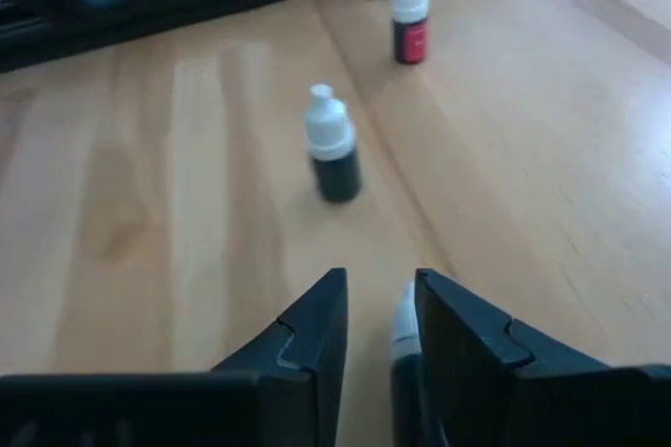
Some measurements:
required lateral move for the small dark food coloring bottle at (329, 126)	left
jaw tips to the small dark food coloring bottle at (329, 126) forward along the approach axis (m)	0.048
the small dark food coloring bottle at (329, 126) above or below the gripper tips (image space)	above
